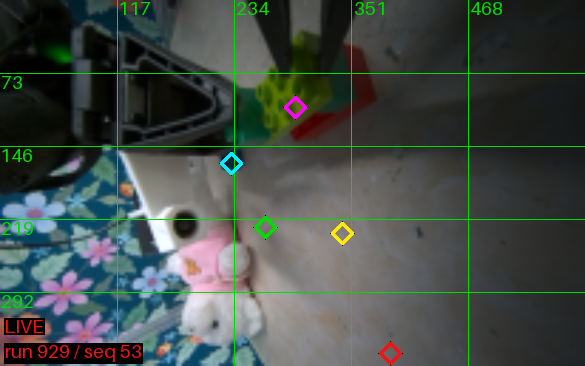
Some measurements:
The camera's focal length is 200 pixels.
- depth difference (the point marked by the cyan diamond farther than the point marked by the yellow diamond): 11.5 cm.
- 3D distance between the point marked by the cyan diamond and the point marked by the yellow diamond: 18.1 cm.
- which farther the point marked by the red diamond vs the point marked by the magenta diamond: The point marked by the red diamond.
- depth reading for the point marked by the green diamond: 26.4 cm.
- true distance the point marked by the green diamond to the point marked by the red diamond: 17.3 cm.
